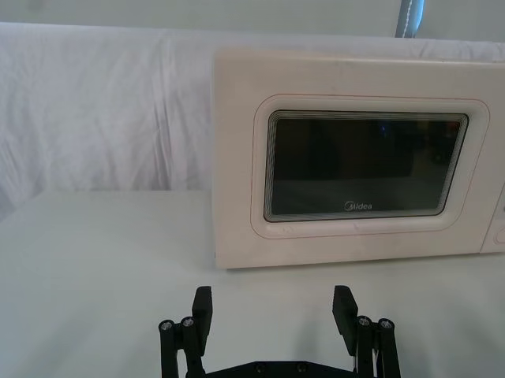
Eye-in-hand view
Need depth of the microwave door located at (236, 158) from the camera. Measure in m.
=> 0.315 m or so.
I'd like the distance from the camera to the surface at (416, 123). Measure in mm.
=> The surface at (416, 123) sits about 338 mm away.
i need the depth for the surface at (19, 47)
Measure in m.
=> About 0.581 m.
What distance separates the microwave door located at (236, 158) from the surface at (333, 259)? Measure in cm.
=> Somewhere around 18.3 cm.
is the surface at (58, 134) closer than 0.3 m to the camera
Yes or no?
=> No.
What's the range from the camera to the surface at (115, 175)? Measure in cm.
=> Depth: 68.2 cm.
